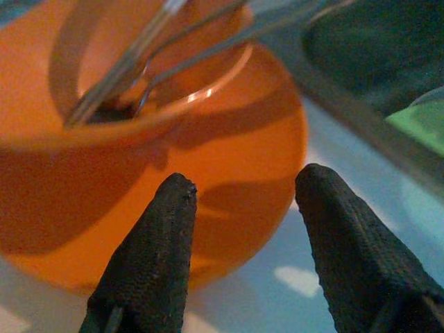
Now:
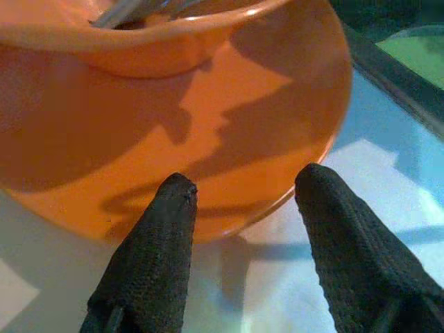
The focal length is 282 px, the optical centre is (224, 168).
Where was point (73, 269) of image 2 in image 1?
out of view
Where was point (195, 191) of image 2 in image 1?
on the gripper
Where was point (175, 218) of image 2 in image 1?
on the gripper
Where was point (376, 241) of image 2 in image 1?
on the gripper
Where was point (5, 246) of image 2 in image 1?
out of view
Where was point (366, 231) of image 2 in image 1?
on the gripper
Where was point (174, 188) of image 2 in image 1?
on the gripper
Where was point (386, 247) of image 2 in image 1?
on the gripper
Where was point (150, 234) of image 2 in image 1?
on the gripper
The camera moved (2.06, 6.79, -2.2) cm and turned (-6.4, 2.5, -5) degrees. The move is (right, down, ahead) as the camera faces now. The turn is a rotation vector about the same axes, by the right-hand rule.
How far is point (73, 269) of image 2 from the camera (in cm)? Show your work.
Match in image 1: out of view, so can't triangulate
Estimated depth: about 11.5 cm
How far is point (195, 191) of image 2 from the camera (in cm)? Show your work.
Match in image 1: it moves with the camera, so can't triangulate
Estimated depth: about 9.8 cm
